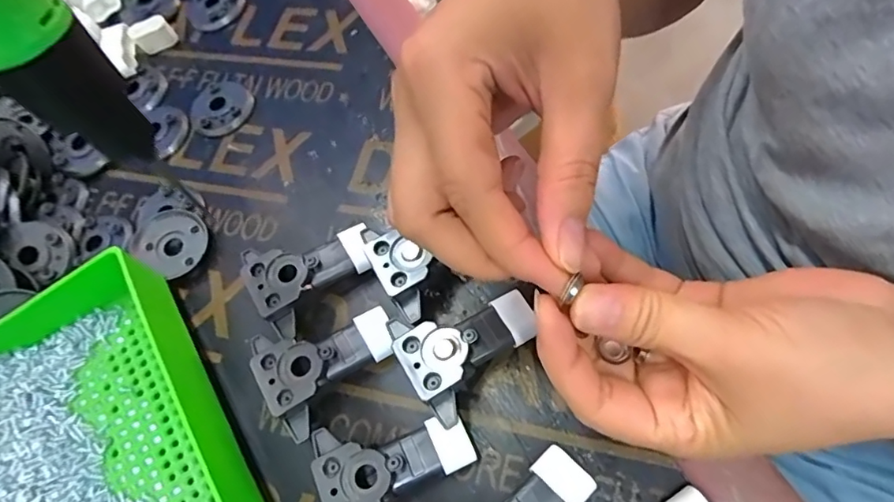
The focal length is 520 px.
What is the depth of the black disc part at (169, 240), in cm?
30.2
